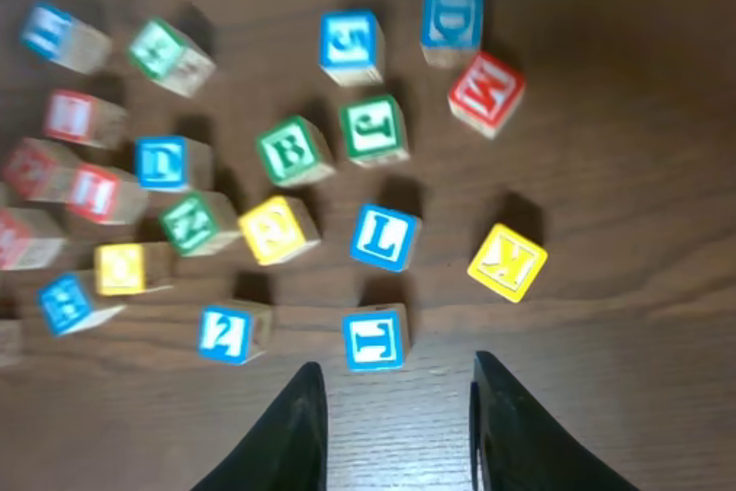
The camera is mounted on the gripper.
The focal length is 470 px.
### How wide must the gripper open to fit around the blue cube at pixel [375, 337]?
Approx. 0.031 m.

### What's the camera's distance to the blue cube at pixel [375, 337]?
Approx. 0.251 m.

